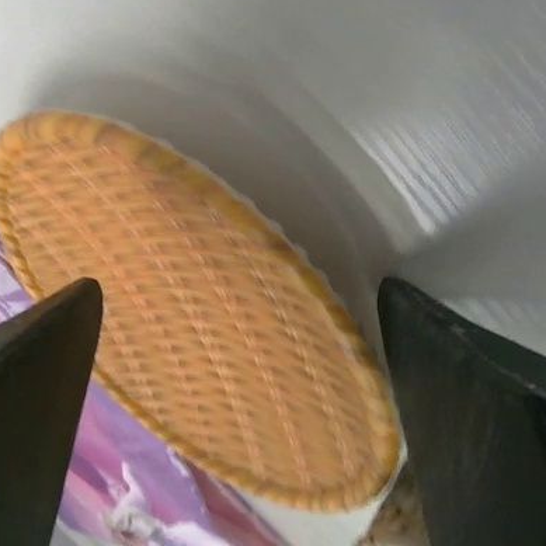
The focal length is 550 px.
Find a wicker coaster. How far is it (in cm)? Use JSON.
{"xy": [230, 350], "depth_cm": 19.5}
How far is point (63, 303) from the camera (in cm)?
12.2
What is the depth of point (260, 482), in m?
0.223
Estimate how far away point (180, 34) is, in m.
0.138
